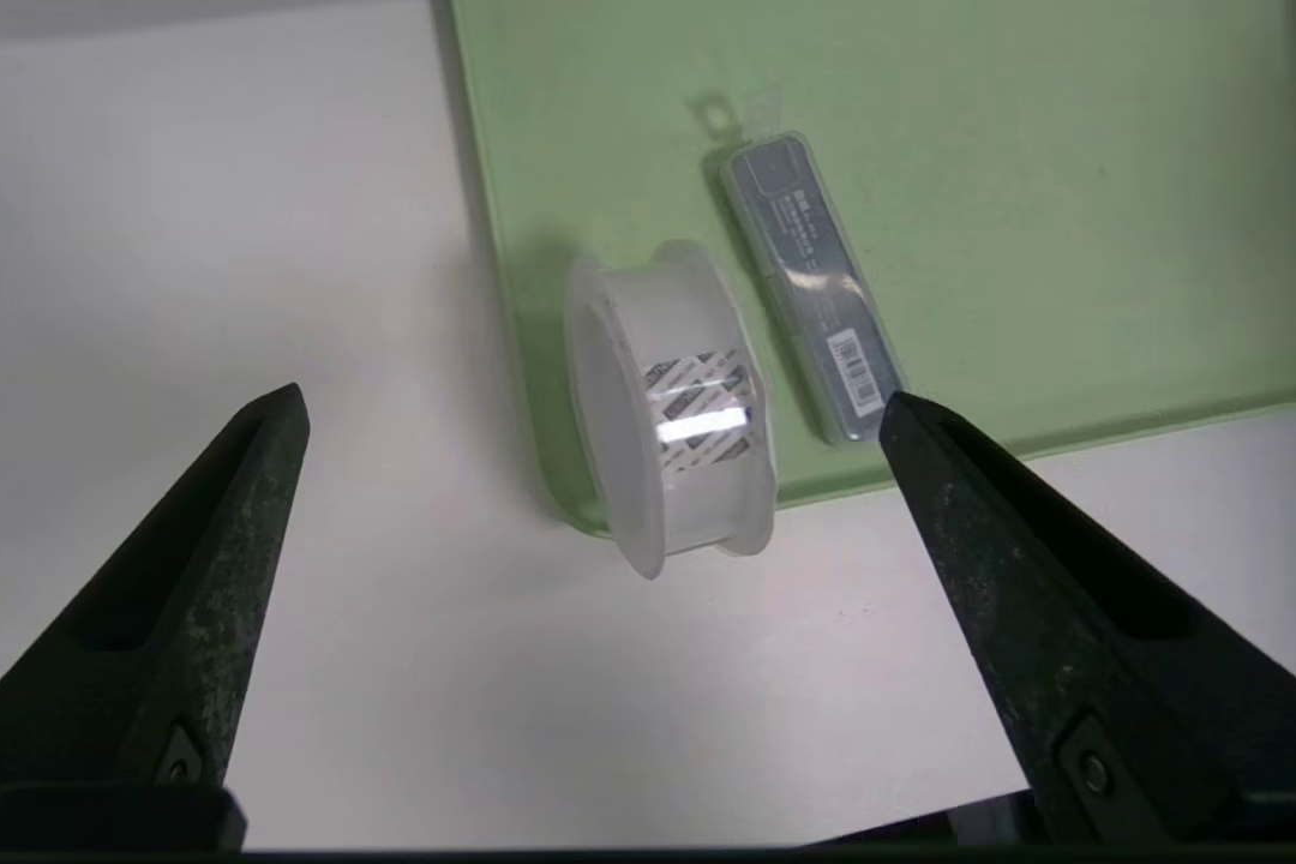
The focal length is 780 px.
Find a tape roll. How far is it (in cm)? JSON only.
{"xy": [660, 352], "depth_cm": 20.6}
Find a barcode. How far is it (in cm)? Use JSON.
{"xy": [863, 391], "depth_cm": 30.5}
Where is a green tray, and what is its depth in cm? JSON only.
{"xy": [1055, 139], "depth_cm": 33.2}
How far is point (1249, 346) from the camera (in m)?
0.342
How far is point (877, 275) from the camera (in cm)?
32.1
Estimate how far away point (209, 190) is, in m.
0.291
